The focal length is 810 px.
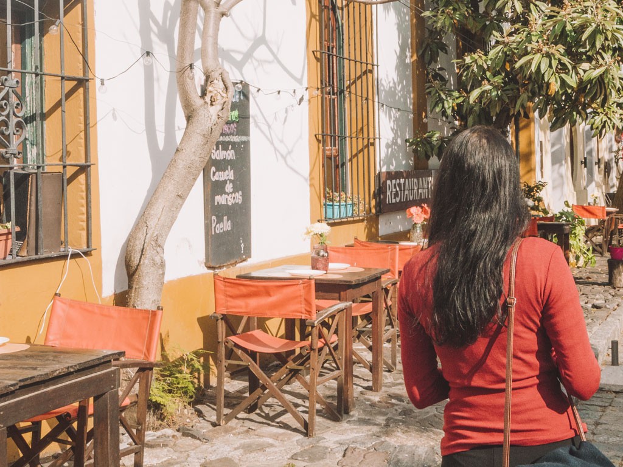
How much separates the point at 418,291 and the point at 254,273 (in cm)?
425

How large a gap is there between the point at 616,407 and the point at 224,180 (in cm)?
356

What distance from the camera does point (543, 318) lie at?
2.13 m

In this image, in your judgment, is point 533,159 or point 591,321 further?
point 533,159

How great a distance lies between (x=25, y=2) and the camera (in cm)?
515

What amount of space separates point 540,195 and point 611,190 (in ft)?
50.3

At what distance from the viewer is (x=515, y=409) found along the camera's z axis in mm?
2143

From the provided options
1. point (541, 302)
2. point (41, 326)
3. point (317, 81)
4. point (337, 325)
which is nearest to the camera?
point (541, 302)

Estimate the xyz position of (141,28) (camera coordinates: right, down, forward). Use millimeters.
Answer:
(-1197, -1448, 5806)

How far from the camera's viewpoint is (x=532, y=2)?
927 cm

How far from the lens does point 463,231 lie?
2.17 meters

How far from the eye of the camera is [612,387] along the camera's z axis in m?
6.56

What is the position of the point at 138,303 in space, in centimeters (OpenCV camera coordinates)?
(-111, 45, 530)

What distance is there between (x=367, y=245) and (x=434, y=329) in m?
5.84

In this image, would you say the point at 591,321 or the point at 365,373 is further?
the point at 591,321

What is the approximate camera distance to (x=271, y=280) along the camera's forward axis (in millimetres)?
5497

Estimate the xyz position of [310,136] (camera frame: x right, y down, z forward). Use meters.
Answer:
(-0.01, -0.97, 8.16)

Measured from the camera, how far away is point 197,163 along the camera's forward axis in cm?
540

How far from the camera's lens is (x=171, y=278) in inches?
243

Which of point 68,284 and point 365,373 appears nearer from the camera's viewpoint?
point 68,284

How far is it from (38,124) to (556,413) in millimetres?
4021

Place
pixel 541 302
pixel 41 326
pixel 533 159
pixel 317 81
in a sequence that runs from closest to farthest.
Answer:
pixel 541 302 < pixel 41 326 < pixel 317 81 < pixel 533 159

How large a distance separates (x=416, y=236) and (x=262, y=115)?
2337mm
